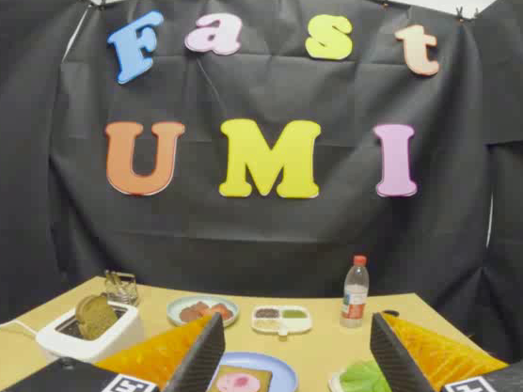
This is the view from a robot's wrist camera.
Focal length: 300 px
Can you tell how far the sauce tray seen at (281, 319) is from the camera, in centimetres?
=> Approximately 76.0 cm.
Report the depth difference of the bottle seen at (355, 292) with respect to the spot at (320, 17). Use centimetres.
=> Estimated -32.4 cm.
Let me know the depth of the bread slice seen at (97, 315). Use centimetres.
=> 41.0 cm.
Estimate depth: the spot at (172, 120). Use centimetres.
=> The spot at (172, 120) sits about 108.5 cm away.
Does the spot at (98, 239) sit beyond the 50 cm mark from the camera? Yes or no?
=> yes
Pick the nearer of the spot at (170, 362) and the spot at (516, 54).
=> The spot at (170, 362) is in front.
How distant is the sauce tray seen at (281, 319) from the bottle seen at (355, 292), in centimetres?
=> The distance is about 21.8 cm.
